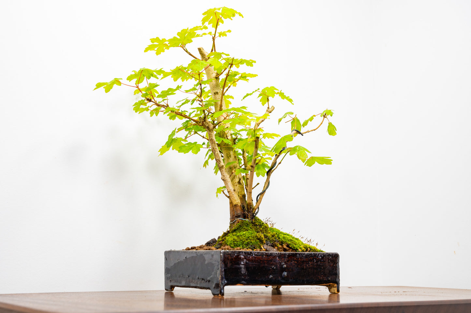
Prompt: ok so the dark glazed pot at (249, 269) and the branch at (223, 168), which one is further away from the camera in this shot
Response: The branch is the farther one.

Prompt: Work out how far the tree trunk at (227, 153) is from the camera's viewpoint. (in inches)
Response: The depth is 37.7 in.

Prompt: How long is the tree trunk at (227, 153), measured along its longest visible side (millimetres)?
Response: Somewhere around 298 mm.

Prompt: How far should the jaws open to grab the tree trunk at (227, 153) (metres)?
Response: That'd be about 0.034 m.

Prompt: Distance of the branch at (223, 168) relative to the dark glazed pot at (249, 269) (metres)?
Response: It comes to 0.203 m.

